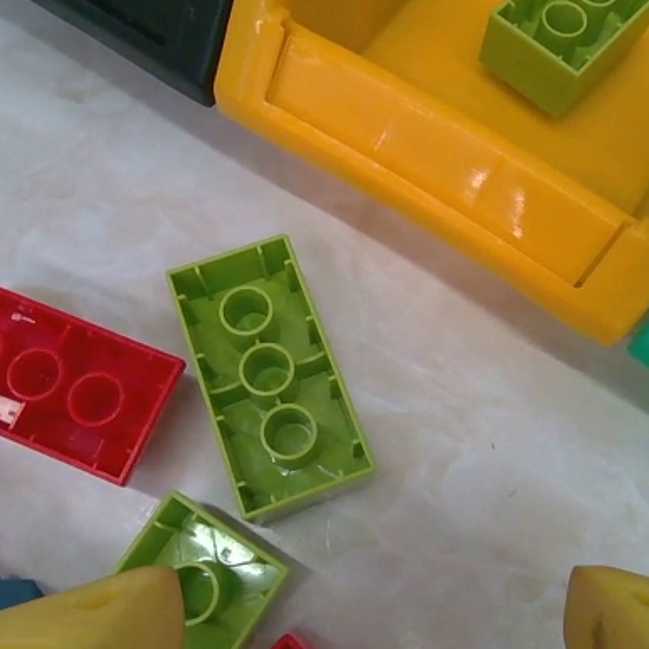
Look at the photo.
Question: Scanning the image like a line of English text, which would you come to first, the upturned red brick at (32, 374) or the long lime brick at (268, 374)?
Answer: the upturned red brick

Question: If you push the upturned red brick at (32, 374) sideways from its left side, as seen from the camera, does it move toward the gripper or away from the gripper?
Answer: toward the gripper

